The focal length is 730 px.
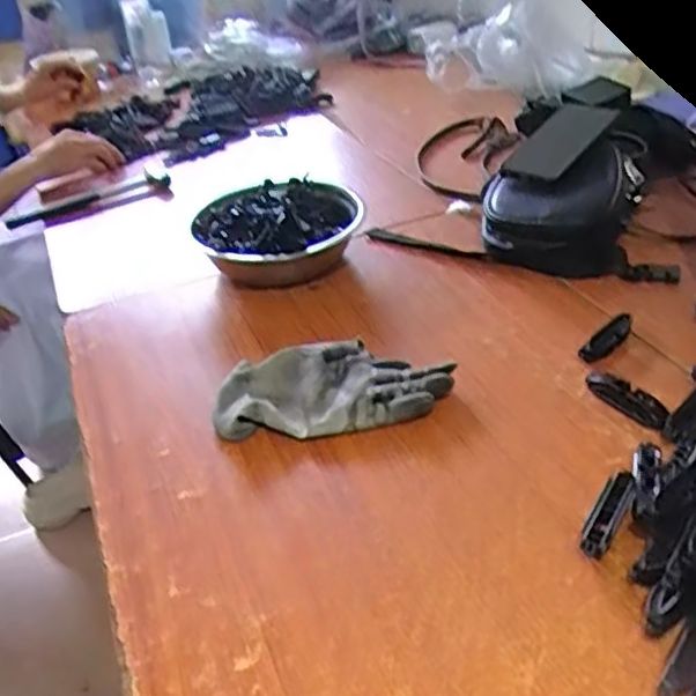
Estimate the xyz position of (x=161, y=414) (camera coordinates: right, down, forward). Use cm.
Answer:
(-16.7, 5.9, 65.7)

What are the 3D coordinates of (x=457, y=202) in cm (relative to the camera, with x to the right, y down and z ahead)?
(14.4, -19.1, 96.6)

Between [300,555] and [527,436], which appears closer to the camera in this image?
[300,555]

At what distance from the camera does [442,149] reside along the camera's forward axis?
1125mm

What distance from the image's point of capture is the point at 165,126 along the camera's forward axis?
1.41 metres

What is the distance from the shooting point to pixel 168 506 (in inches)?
22.21

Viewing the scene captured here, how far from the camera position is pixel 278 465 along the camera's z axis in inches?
23.39

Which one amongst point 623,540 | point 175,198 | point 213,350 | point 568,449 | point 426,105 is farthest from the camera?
point 426,105

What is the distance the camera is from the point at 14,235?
1145mm

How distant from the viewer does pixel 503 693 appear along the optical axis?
422 millimetres

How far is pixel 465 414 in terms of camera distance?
24.46 inches

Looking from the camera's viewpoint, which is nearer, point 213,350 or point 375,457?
point 375,457

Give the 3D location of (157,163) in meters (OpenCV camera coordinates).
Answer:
(-0.322, -0.312, 1.243)

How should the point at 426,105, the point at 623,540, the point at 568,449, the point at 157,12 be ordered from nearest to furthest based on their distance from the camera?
the point at 623,540 → the point at 568,449 → the point at 426,105 → the point at 157,12

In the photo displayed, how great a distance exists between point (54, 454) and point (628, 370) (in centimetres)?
113.1

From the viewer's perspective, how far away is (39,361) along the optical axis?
4.576 ft

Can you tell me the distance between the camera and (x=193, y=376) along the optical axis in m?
0.70

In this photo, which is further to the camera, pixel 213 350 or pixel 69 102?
pixel 69 102

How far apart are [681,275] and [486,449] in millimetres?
332

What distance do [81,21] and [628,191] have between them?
183.5cm

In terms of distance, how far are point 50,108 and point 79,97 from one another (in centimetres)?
9.2

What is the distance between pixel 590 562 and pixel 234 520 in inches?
10.04

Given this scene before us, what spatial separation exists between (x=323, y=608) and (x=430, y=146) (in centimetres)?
82.9
